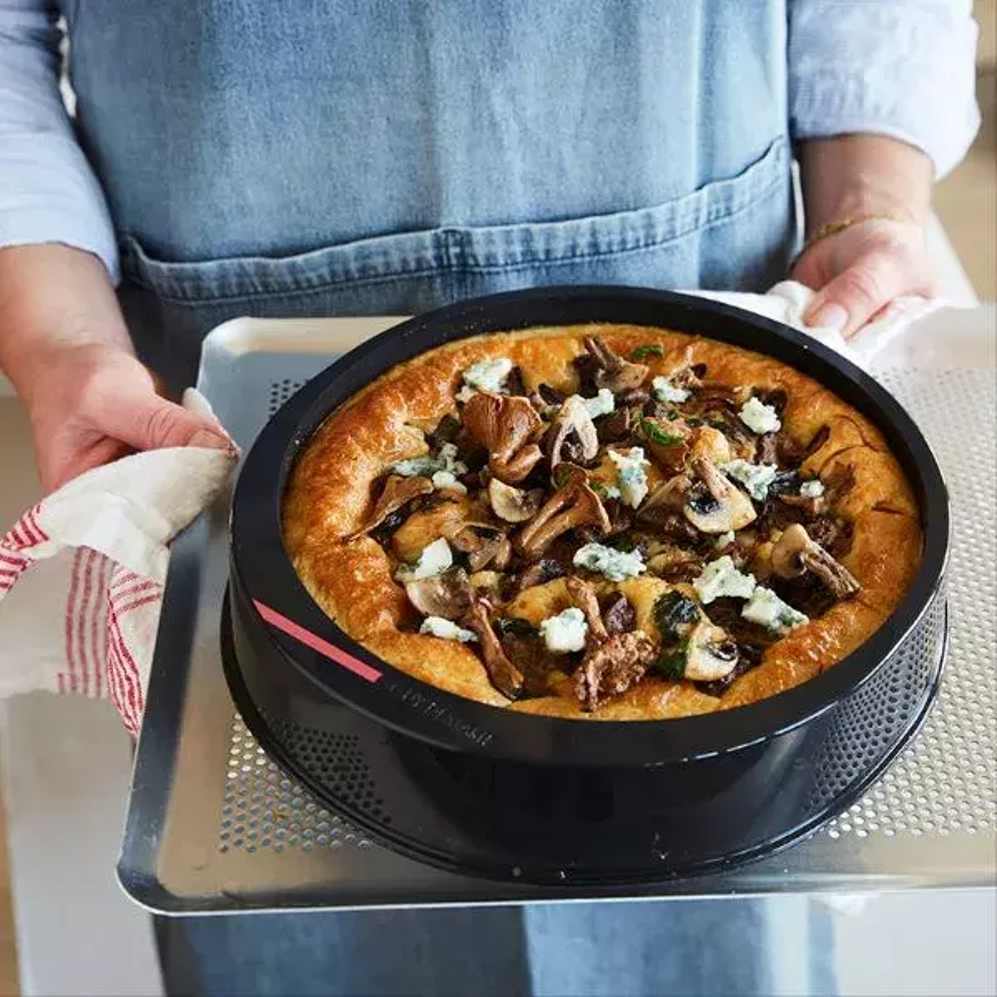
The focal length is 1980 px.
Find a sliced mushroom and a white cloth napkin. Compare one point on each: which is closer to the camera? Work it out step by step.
Sliced mushroom: at (494, 652), depth ≈ 75.0 cm
White cloth napkin: at (800, 301), depth ≈ 98.1 cm
Compare the depths: 75.0 < 98.1
Closer to the camera: sliced mushroom
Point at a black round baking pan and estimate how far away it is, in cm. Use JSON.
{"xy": [557, 761], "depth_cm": 69.3}
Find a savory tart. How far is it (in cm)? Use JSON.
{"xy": [602, 524], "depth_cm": 80.3}
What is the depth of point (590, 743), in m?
0.698
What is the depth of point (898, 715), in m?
0.763
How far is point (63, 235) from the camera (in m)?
0.977
